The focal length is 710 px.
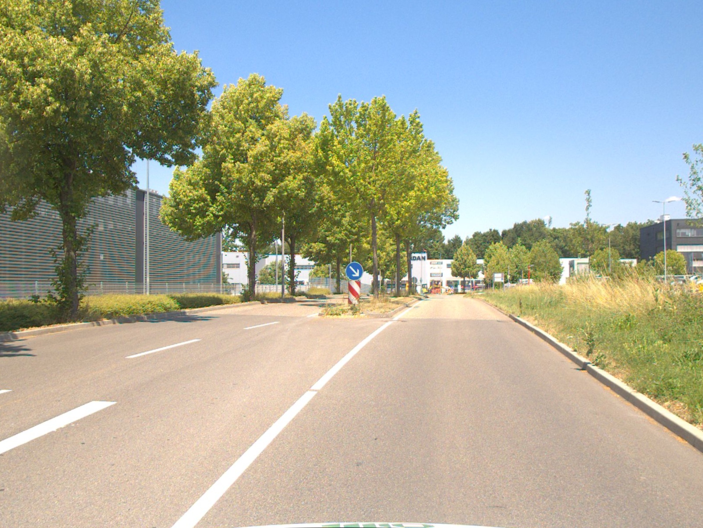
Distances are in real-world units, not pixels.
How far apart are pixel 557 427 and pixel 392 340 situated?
25.3ft

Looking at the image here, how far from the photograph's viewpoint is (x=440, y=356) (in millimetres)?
12389

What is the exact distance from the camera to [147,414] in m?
6.88

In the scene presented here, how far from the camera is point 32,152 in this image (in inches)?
643

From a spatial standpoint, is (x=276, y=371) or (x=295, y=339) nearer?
(x=276, y=371)

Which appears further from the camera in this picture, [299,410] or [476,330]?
[476,330]

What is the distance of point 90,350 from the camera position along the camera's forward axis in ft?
39.7

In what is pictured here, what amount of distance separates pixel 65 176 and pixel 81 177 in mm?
1435

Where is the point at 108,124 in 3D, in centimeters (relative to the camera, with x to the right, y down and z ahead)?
(-583, -319, 1695)

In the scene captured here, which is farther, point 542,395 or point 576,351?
point 576,351

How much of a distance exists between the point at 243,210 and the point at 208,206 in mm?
1687

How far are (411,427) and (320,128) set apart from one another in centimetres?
2387

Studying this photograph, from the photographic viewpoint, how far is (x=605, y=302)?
1822 centimetres

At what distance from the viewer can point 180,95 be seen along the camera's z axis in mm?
17583

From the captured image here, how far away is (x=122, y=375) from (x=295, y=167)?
26892 mm

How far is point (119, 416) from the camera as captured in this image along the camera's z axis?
6744mm

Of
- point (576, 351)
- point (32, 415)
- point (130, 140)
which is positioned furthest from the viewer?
point (130, 140)

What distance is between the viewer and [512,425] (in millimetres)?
7136

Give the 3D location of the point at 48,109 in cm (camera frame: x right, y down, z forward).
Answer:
(-622, -302, 1445)

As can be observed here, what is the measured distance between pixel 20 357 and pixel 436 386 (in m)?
6.68

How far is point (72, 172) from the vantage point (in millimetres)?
17670

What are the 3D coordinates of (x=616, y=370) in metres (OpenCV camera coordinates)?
(3.78, 1.44, 10.21)

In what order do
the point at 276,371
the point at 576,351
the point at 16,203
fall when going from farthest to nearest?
the point at 16,203
the point at 576,351
the point at 276,371
